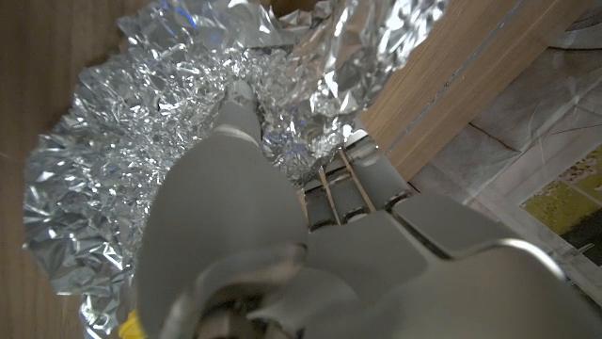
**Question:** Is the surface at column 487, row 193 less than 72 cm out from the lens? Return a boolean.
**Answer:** True

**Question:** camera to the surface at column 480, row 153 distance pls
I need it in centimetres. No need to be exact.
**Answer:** 48 cm.

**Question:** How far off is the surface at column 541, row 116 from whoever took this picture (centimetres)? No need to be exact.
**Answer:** 42 cm.

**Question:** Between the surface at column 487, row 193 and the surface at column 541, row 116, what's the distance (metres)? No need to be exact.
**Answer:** 0.17 m.

